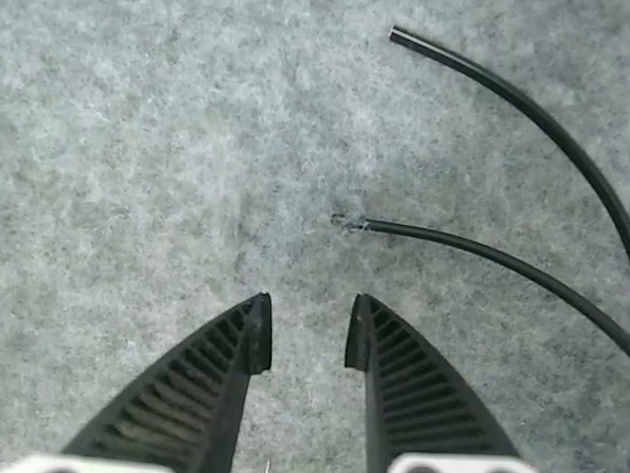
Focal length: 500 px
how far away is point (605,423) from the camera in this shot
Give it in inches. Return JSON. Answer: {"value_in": 6.5}
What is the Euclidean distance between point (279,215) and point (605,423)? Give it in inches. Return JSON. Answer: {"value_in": 4.9}
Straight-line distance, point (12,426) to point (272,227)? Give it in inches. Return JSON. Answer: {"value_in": 4.3}
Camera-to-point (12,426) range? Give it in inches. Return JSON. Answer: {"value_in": 6.4}
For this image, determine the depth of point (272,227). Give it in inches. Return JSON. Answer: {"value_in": 6.3}
